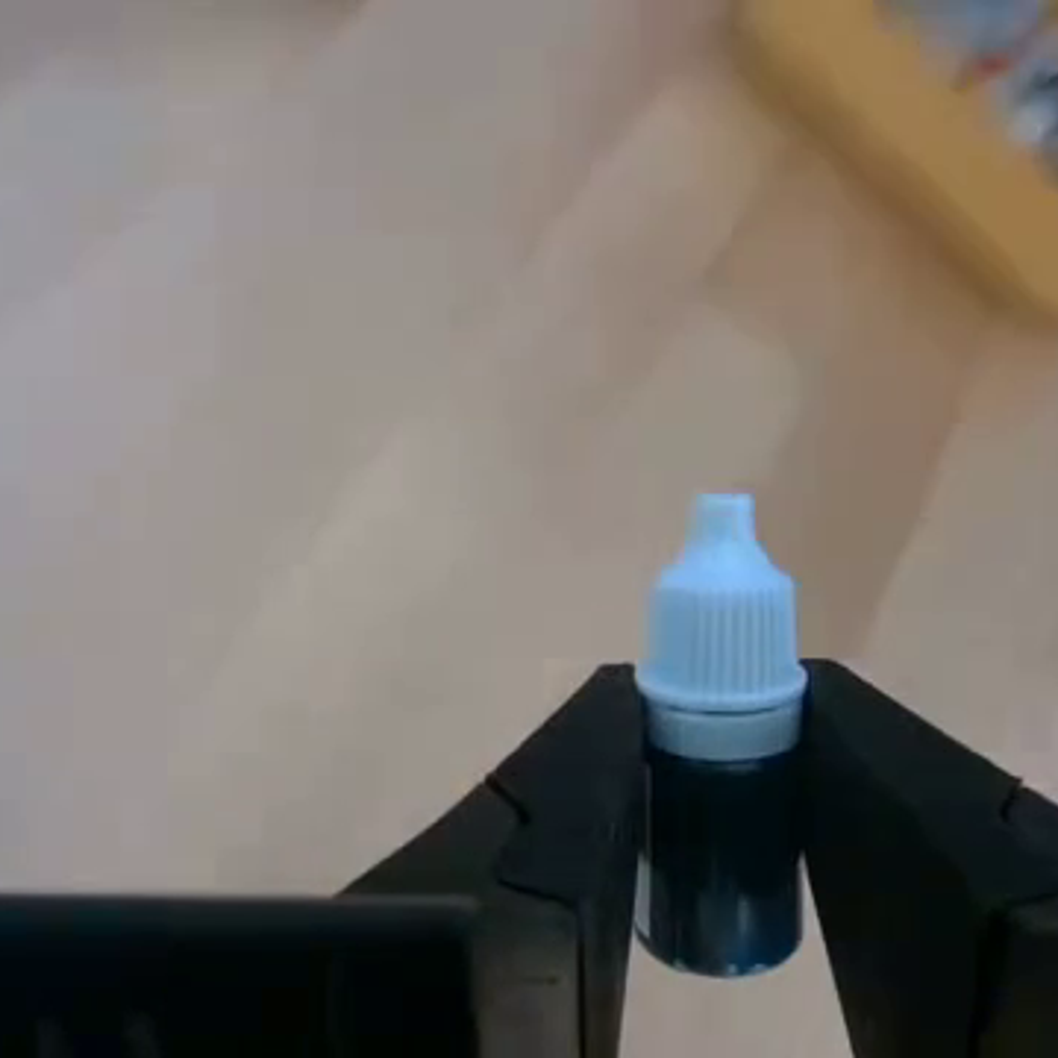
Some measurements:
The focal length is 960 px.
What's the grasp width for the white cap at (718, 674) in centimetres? 1.4 cm.
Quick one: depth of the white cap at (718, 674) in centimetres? 9.2 cm.
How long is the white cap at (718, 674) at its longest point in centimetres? 2.8 cm.
